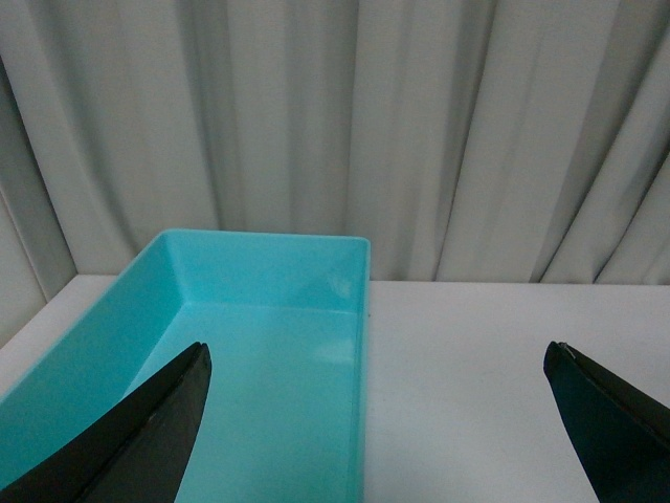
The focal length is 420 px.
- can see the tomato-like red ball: no
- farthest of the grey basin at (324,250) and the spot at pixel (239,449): not visible
- the spot at pixel (132,74) z distance from camera: 0.43 m
- grey curtain pixel: (345,127)
- can see the white table: yes
- the spot at pixel (124,272) vs the spot at pixel (121,239) farther: the spot at pixel (121,239)
- d(the teal bin at (262,315), the spot at pixel (62,290)): 0.28 m
